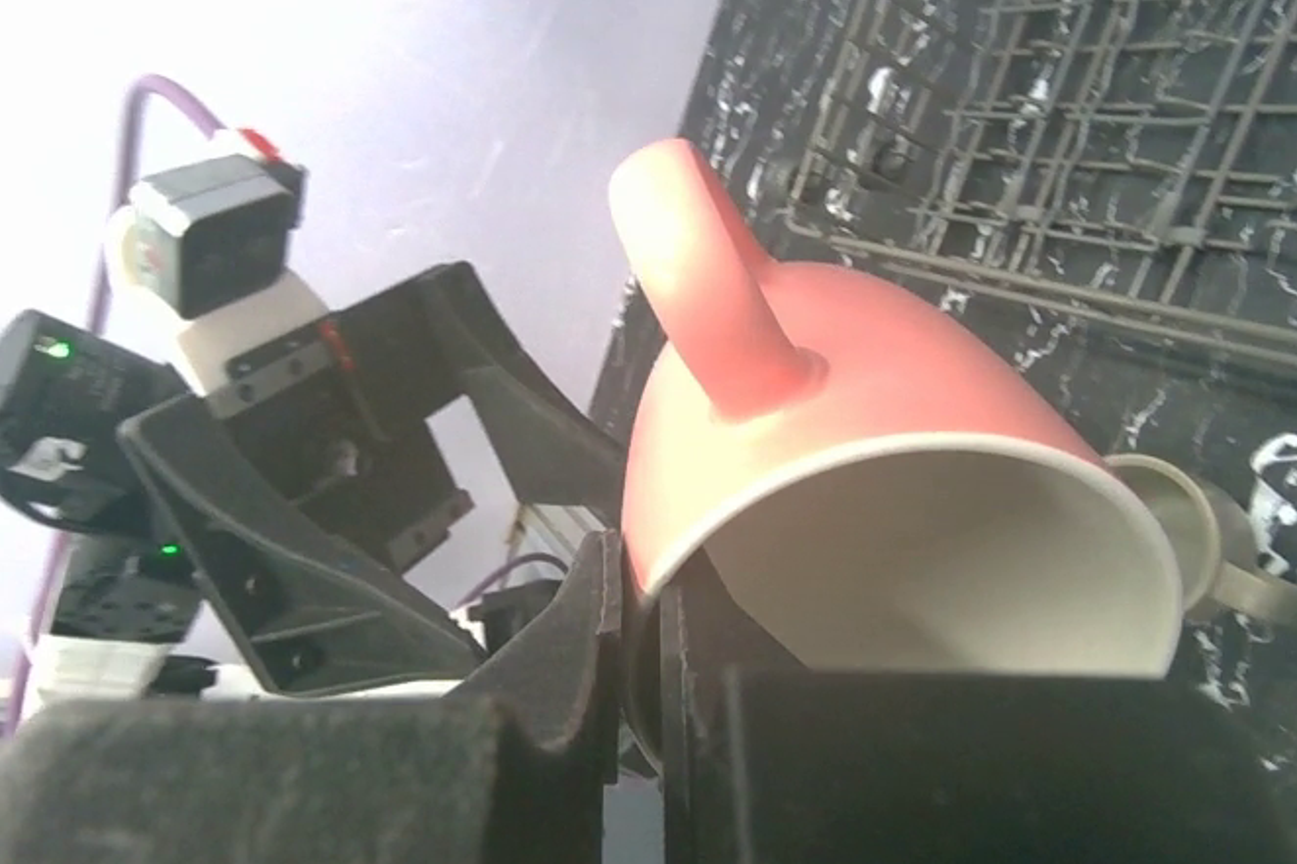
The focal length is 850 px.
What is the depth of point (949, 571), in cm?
16.4
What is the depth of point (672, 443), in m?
0.13
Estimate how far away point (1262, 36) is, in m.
0.36
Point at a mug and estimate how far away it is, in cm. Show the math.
Location: (1215, 537)
Endpoints: (1135, 455), (1256, 618)
Apparent size = √((1256 - 1135)² + (618 - 455)²) = 203 px
Physical size ≈ 6.9 cm
Distance = focal length · physical size / apparent size = 850 · 6.9 / 203 = 28.9 cm
